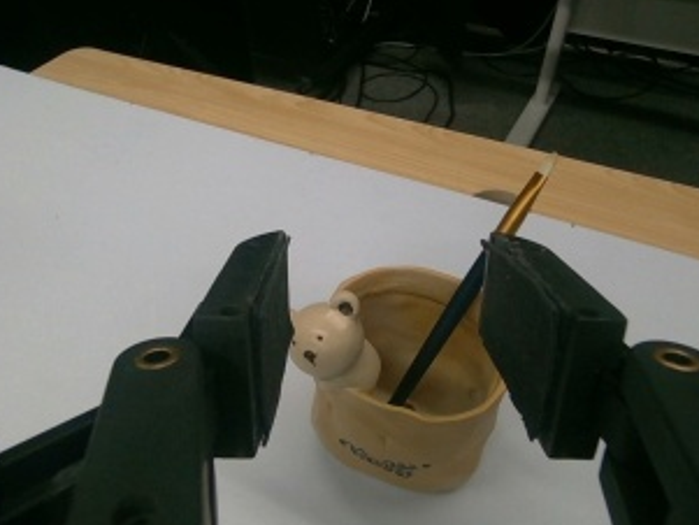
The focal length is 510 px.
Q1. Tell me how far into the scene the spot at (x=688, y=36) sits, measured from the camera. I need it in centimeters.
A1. 134.2 cm

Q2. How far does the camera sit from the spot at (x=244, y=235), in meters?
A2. 0.349 m

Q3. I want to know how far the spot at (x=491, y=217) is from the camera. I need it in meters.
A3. 0.346 m

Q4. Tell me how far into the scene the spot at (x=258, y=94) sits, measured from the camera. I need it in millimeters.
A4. 512 mm

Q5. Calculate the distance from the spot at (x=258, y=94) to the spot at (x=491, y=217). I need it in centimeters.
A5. 28.8 cm

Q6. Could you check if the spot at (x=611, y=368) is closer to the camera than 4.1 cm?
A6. no

